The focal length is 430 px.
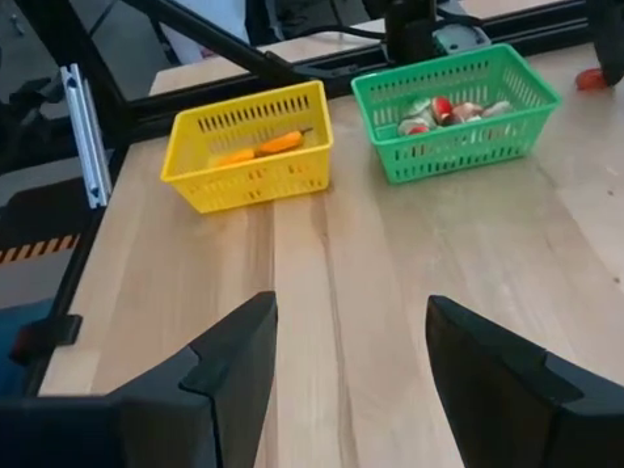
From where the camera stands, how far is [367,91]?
41.3 cm

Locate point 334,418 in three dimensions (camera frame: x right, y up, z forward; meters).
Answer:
(0.014, -0.113, 0.259)

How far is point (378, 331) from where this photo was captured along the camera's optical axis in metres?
0.292

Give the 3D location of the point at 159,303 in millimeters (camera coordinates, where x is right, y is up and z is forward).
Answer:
(-125, -57, 349)

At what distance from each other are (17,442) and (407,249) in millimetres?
313

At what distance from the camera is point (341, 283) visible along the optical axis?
32.4 cm

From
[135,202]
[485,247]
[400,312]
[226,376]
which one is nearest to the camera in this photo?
[226,376]

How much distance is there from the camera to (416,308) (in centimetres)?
29.7

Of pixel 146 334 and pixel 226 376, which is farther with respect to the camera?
pixel 146 334

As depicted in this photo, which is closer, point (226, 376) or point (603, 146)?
point (226, 376)

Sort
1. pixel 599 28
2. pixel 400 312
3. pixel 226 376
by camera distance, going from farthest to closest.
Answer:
pixel 599 28
pixel 400 312
pixel 226 376

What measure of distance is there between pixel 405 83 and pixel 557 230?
0.197 meters

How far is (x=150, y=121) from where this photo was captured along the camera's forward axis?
1.722ft

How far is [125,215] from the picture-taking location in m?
0.436

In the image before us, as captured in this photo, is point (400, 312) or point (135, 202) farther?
point (135, 202)

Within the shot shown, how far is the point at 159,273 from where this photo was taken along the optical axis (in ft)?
1.219

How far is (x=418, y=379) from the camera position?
0.866 ft

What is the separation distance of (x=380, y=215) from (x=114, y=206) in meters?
0.281

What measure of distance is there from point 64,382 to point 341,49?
50.0 centimetres

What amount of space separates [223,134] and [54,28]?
19.2 cm

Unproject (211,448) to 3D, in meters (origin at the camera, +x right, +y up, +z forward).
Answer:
(-0.014, -0.030, 0.059)

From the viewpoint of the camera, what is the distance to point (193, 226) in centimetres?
40.3

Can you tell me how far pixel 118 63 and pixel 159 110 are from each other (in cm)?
273.7
